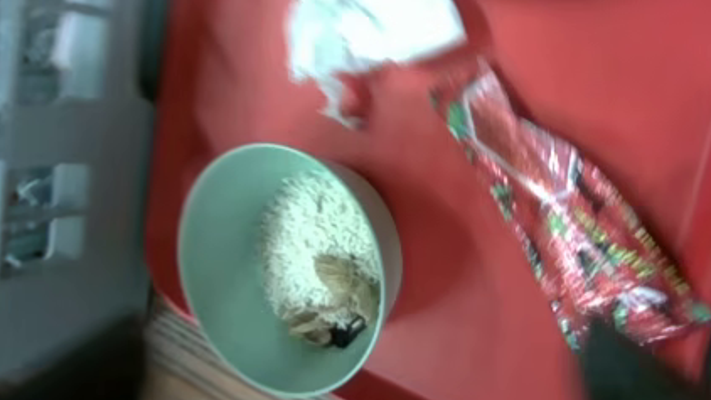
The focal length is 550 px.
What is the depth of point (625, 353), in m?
0.08
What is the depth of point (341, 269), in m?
0.27
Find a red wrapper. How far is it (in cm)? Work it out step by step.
Position in the image: (607, 275)
Endpoints: (450, 80), (650, 341)
Apparent size = sqrt((650 - 450)^2 + (341 - 80)^2) = 329 px
Real size: about 13.7 cm
Depth = focal length * real size / apparent size = 550 * 13.7 / 329 = 22.9 cm
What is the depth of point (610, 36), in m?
0.23
